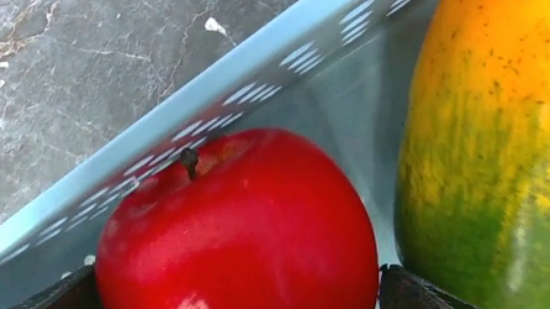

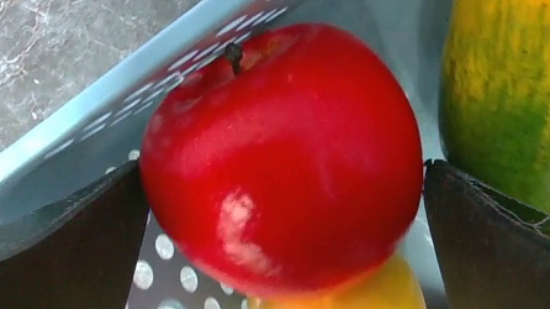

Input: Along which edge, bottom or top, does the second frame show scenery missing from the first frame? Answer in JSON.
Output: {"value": "bottom"}
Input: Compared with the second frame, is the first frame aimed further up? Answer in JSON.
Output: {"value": "yes"}
